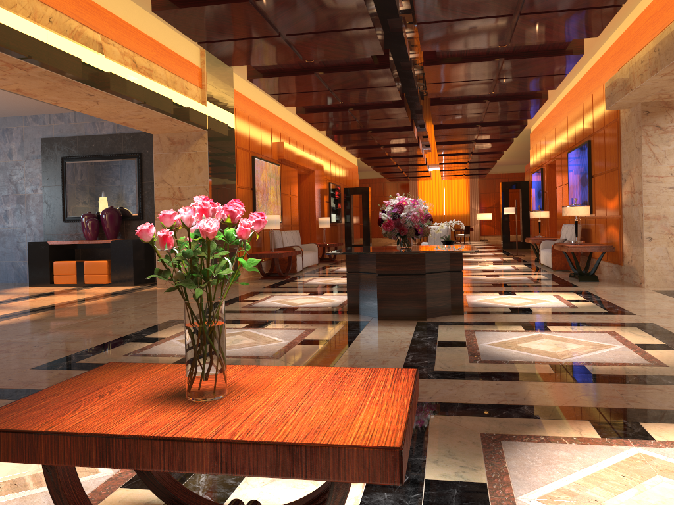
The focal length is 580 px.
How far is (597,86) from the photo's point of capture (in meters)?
10.9

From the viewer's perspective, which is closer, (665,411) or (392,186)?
(665,411)

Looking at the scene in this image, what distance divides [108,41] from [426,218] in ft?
15.0

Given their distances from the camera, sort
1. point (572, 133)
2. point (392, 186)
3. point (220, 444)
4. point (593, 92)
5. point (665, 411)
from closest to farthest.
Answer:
point (220, 444) < point (665, 411) < point (593, 92) < point (572, 133) < point (392, 186)

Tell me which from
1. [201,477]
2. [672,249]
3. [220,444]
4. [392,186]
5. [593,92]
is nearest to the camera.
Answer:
[220,444]

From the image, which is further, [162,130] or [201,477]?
[162,130]

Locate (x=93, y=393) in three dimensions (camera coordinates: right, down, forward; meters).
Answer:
(-0.75, 0.50, 1.79)

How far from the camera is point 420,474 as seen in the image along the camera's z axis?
239 cm

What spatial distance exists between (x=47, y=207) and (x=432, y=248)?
347 inches

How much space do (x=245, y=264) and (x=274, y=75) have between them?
7450mm

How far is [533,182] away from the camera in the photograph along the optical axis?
18766mm

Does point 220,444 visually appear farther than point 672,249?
No

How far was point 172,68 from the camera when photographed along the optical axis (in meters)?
9.06

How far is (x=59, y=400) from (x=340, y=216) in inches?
821

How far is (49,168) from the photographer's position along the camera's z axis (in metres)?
11.9

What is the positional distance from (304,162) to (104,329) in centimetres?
1102

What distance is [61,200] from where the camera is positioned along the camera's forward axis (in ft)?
39.0

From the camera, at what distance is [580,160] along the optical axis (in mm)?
12053

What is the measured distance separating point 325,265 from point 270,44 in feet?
28.7

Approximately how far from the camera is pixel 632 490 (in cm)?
220

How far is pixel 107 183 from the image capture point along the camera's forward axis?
1167cm

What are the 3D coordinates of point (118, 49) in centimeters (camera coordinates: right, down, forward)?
(-286, -235, 761)

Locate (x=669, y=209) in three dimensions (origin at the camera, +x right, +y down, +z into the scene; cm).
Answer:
(485, -29, 851)
